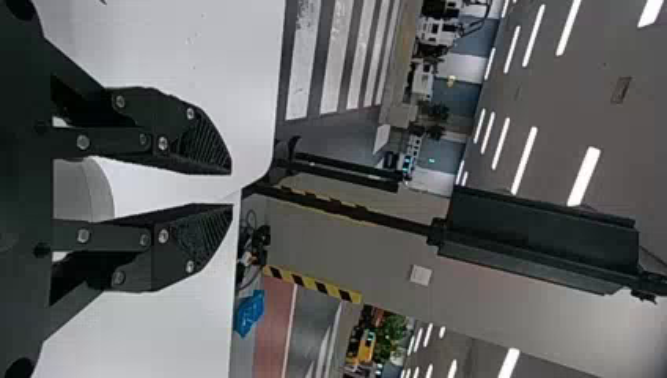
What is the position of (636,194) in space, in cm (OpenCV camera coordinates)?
(238.6, 5.6, 271.6)

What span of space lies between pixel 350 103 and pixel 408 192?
1683 millimetres

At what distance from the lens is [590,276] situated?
1.287 meters

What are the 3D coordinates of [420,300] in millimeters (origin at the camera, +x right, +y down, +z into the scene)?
(563, 773, 2343)

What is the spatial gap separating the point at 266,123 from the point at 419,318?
7.152 feet

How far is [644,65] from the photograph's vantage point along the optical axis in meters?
3.052

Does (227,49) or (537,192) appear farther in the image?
(537,192)

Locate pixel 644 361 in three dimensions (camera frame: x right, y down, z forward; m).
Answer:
(1.843, 1.050, 2.055)

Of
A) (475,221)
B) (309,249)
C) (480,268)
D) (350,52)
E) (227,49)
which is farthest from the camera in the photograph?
(350,52)

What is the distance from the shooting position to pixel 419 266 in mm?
2301

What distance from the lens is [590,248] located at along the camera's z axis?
1.365 metres

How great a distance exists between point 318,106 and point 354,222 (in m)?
1.240

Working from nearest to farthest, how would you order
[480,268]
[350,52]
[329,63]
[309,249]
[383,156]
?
[480,268] < [309,249] < [329,63] < [350,52] < [383,156]

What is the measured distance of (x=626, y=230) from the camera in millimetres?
1342

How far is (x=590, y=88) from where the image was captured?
4.008m

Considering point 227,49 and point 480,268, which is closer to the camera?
point 227,49

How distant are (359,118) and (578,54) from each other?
3.153m

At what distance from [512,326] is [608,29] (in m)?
3.836

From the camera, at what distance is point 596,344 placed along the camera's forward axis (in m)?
2.105

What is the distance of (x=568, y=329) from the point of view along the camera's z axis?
2.133 meters

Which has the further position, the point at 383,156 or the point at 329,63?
the point at 383,156

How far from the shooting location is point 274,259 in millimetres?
2578

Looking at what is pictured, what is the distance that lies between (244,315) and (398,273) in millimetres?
1118
